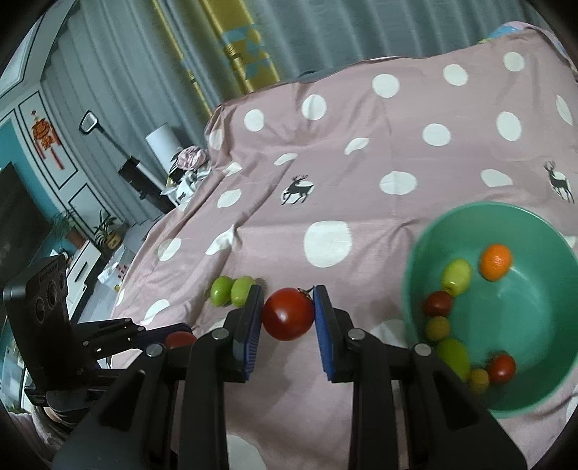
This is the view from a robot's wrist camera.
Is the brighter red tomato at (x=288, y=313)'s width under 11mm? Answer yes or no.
no
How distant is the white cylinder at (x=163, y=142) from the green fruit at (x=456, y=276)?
1343mm
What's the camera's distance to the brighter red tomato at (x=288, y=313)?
107mm
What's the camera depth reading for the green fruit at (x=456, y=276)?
177mm
